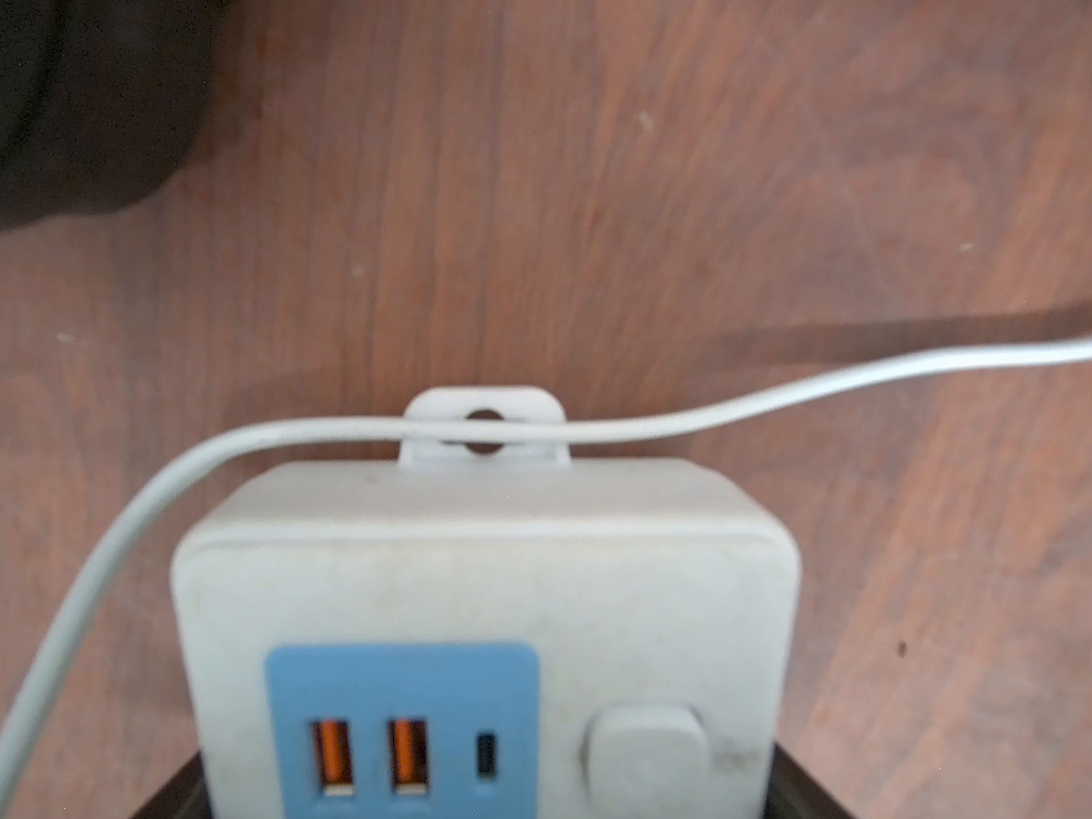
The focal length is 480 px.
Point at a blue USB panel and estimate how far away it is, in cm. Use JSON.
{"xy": [404, 684], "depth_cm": 6.2}
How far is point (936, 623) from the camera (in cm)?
9.5
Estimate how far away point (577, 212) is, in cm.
7.3
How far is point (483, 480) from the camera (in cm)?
7.1
